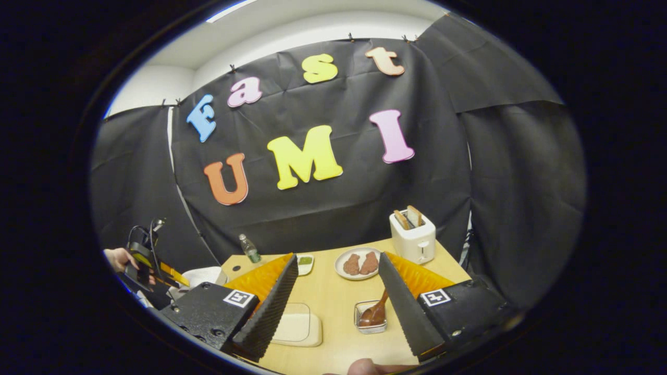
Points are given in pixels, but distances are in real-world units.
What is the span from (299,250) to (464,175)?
1112mm

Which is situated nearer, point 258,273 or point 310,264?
point 258,273

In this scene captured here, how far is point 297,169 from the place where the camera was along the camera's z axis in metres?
0.874

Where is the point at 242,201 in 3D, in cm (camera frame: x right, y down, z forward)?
(-55.3, 6.9, 88.4)

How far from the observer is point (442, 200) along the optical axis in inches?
32.62

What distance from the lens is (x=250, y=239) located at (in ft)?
3.018

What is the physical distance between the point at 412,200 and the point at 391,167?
239 millimetres

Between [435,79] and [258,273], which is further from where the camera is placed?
[435,79]

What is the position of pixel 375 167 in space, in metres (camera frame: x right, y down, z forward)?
(0.204, -0.134, 0.834)

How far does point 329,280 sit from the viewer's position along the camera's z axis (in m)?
0.570

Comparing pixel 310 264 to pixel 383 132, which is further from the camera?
pixel 383 132

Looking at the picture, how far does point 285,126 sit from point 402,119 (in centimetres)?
63.9

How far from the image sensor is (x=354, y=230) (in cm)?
89.5

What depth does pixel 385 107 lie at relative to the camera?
77.6cm

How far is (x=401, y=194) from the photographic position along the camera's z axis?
0.848 metres

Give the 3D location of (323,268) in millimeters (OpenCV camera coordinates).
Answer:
(-53, 382, 657)

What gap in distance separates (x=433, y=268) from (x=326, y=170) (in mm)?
712

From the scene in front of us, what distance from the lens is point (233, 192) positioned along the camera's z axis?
2.855ft

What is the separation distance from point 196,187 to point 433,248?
1339 mm

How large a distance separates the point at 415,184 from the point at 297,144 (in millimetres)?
675

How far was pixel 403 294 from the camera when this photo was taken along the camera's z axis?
0.252ft
